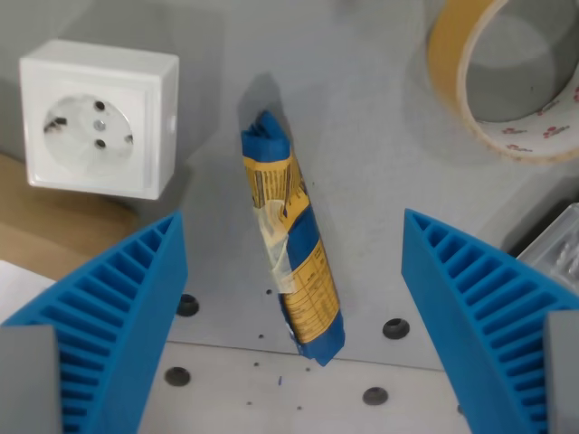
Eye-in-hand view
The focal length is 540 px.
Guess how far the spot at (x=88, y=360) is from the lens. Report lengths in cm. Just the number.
9.8

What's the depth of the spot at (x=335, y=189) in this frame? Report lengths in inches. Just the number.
12.5

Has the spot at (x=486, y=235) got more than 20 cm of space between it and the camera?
yes

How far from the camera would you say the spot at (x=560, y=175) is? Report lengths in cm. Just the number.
31.7

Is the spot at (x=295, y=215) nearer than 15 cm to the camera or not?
no

